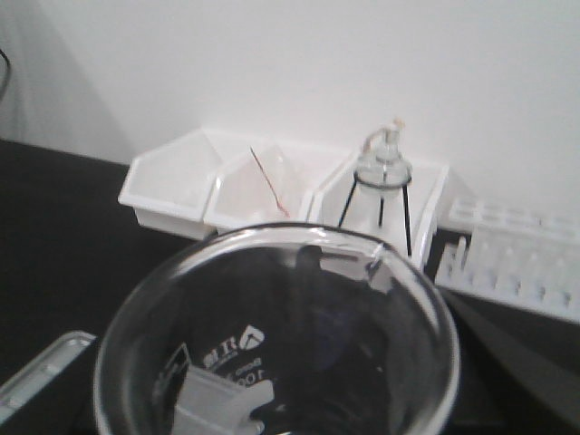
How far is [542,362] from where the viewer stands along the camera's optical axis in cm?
8.5

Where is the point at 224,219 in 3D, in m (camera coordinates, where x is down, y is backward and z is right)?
(0.024, -0.649, -0.097)

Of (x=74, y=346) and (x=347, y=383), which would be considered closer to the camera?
(x=347, y=383)

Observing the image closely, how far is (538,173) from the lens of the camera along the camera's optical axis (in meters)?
0.664

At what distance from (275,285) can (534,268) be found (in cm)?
56.9

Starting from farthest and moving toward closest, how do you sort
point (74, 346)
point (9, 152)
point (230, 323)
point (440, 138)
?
point (9, 152) > point (440, 138) > point (74, 346) > point (230, 323)

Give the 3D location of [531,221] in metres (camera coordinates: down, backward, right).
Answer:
(0.023, -0.586, 0.314)

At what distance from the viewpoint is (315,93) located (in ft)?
2.464

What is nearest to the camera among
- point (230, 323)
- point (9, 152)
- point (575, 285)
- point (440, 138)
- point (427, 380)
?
point (427, 380)

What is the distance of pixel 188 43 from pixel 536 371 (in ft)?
2.714

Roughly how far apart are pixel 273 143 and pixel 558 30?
45.6 cm

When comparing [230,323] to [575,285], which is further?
[575,285]

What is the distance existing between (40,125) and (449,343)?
1168 mm

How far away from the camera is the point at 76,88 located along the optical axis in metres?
0.963

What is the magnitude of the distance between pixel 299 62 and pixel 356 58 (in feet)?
0.320

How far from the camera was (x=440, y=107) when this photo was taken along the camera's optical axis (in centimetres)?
67.9

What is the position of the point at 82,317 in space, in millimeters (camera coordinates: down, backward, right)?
(140, -552, -257)

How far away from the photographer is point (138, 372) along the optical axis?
0.302 ft

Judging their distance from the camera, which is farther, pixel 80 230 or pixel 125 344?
pixel 80 230

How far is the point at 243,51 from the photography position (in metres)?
0.772

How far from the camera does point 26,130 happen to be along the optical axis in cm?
108.4

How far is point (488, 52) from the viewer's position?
62.4 centimetres

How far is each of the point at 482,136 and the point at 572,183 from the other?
141mm
